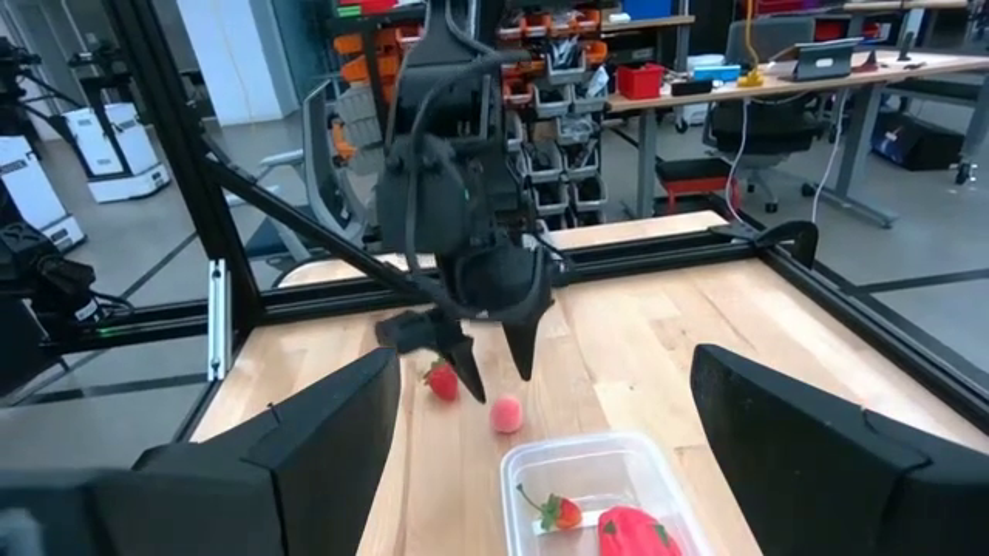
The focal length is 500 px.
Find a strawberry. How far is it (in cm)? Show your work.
Pixel: (444, 386)
Edges: (432, 366), (456, 398)
Apparent size = sqrt((456 - 432)**2 + (398 - 366)**2) = 40 px
Physical size ~ 4.2 cm
Depth = focal length * physical size / apparent size = 500 * 4.2 / 40 = 52.5 cm
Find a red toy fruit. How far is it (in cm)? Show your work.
Pixel: (634, 535)
Edges: (598, 531), (666, 531)
Apparent size = 666 - 598 = 68 px
Physical size ~ 4.4 cm
Depth = focal length * physical size / apparent size = 500 * 4.4 / 68 = 32.4 cm
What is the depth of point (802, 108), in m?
2.643
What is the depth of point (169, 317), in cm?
70.0
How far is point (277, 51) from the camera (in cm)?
505.7
